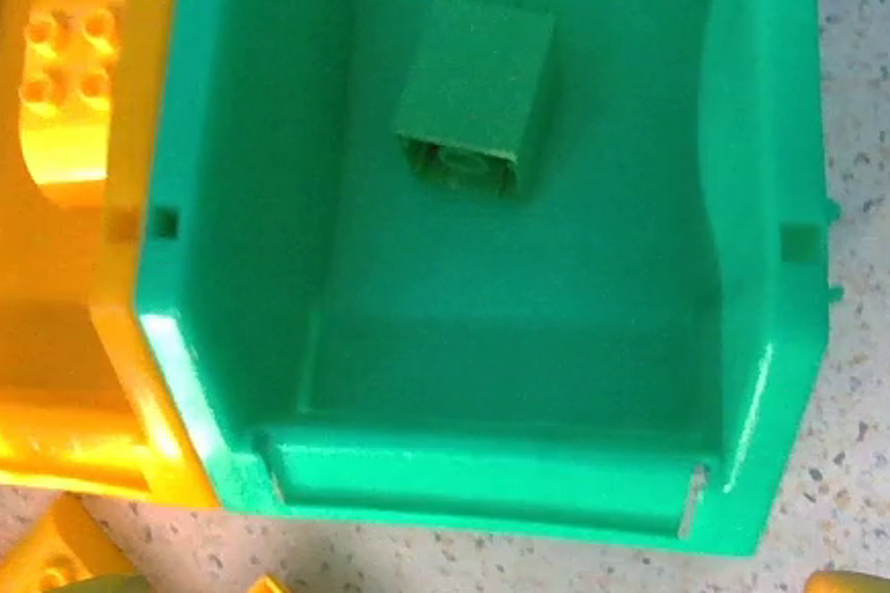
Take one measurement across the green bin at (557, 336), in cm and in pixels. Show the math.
True span ≈ 12.0 cm
Opposite edges: (152, 187), (825, 187)
Apparent span = 825 − 152 = 673 px
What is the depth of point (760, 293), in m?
0.134
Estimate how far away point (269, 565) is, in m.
0.217
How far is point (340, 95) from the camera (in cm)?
22.4
